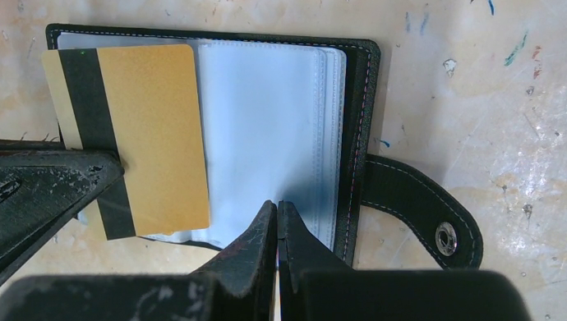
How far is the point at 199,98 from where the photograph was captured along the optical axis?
6.07 inches

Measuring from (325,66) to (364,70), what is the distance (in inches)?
0.55

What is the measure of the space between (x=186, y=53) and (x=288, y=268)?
0.104 metres

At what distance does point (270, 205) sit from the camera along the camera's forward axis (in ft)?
0.449

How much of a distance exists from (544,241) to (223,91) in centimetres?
13.3

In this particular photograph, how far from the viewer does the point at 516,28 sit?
109mm

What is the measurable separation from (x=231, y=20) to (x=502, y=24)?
3.94 inches

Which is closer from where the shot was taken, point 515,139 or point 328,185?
point 515,139

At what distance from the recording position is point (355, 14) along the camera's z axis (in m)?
0.128

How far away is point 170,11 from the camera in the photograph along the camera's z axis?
15.9 centimetres

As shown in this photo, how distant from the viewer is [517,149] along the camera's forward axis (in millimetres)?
118

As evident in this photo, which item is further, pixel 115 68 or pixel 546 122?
pixel 115 68

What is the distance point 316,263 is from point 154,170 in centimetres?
10.3

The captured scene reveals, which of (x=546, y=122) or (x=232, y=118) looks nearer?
(x=546, y=122)

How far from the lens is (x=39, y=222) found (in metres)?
0.143

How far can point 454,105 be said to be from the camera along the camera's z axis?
0.401ft

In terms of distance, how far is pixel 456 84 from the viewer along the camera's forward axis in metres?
0.120

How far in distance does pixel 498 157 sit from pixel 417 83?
38 mm

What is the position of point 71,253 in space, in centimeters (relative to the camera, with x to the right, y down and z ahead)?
(-14.1, 6.2, 23.6)

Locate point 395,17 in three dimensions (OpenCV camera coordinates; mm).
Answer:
(39, -50, 123)

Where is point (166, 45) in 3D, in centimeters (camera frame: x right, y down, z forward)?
(-4.8, -4.7, 14.4)
